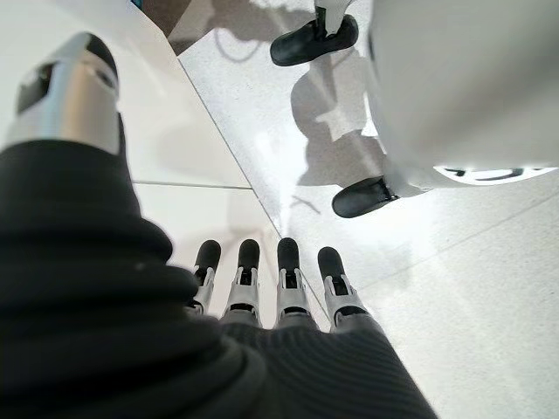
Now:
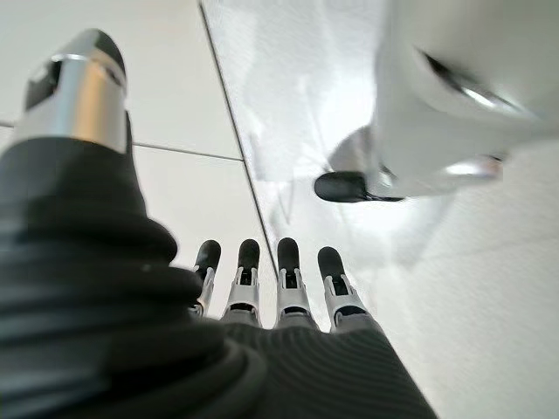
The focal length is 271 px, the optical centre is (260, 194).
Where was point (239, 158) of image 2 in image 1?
[248, 187]
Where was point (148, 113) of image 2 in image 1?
[164, 157]
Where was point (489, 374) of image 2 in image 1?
out of view
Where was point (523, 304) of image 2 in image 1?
out of view
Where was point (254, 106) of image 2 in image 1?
[250, 138]
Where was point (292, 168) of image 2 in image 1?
[303, 187]
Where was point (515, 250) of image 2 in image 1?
[551, 208]
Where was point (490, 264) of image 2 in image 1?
[532, 229]
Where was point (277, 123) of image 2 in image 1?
[276, 148]
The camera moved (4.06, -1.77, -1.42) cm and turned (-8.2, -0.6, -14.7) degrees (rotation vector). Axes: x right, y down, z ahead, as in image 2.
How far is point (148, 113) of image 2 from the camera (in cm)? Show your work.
Match in image 1: (164, 157)
Lens distortion: small
Without the rotation = (164, 157) rotated by (8.2, 0.6, 14.7) degrees = (182, 93)
Disparity in x = 182 - 148 = 34 px
Pixels from centre = 182 - 260 = -78 px
Depth = (focal length · move right - pixels from centre · move ahead) / disparity = (271 · 4.06 - (-78) · (-1.42)) / 34 = (1100.26 - 110.76) / 34 = 989.5 / 34 = 29.1 cm
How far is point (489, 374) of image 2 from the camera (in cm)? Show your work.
Match in image 1: out of view, so can't triangulate
Depth by eye ≈ 53.1 cm
